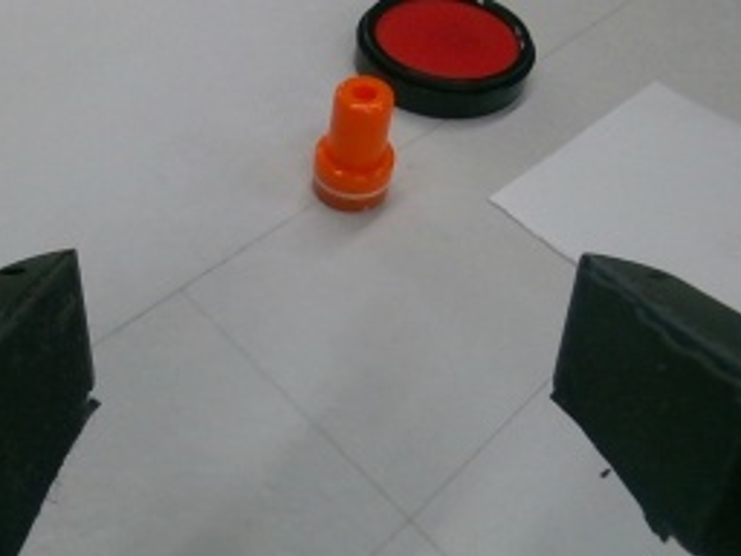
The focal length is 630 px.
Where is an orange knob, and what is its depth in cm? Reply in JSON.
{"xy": [354, 152], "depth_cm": 19.0}
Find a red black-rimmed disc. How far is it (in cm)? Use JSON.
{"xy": [447, 50], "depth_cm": 23.5}
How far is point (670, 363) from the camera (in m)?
0.079
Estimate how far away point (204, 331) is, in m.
0.177
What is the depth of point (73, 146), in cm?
21.6
